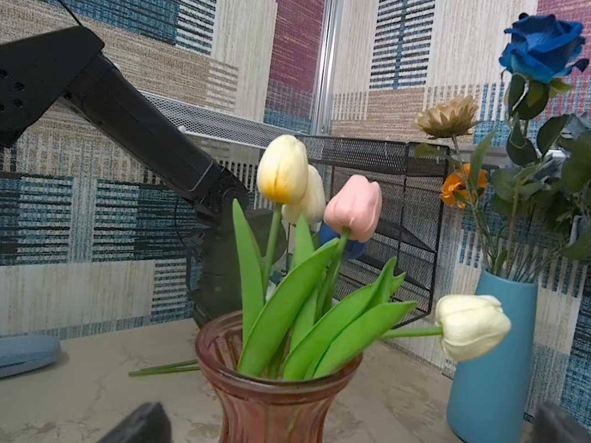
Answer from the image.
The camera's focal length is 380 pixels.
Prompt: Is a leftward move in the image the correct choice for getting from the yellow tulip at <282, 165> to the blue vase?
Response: No.

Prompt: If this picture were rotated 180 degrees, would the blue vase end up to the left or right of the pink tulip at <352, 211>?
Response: Left.

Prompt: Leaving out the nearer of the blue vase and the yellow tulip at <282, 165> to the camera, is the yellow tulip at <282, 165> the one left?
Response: No.

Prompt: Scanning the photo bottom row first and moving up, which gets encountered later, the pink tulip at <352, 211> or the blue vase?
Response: The pink tulip.

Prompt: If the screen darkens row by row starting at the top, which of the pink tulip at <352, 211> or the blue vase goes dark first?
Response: The pink tulip.

